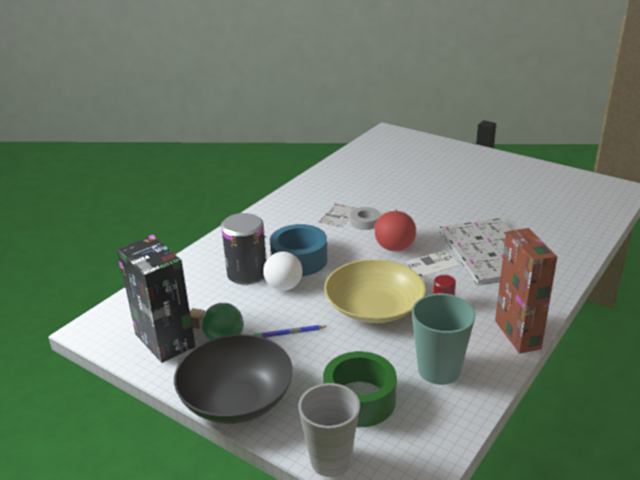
Question: Find the distance between the can at pixel (244, 248) and the camera.
Answer: Looks like 1.232 m.

Question: Quick check: how far is the can at pixel (244, 248) from the box at pixel (157, 297)?
Answer: roughly 0.222 m

Question: What's the 3D distance the spot at pixel (474, 180) to the ball at pixel (283, 271)?
Answer: They're about 0.578 m apart.

Question: Does the ball at pixel (283, 271) fall at a range of less than 0.6 m from the camera?
Answer: nope

